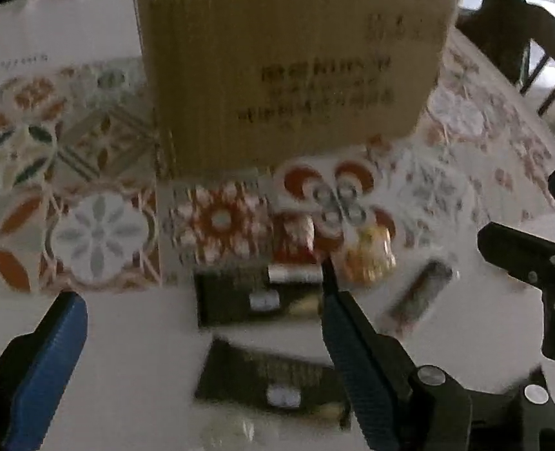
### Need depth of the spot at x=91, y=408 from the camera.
7.7 inches.

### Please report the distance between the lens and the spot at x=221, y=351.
8.8 inches.

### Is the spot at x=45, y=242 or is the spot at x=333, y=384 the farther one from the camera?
The spot at x=45, y=242.

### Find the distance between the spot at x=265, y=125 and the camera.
11.0 inches.

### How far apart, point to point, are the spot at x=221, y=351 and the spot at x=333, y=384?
2.7 inches.

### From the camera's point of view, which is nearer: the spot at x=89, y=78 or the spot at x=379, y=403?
The spot at x=379, y=403.

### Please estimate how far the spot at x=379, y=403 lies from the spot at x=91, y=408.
7.4 inches.

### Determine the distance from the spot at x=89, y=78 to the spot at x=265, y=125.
8.9 inches.

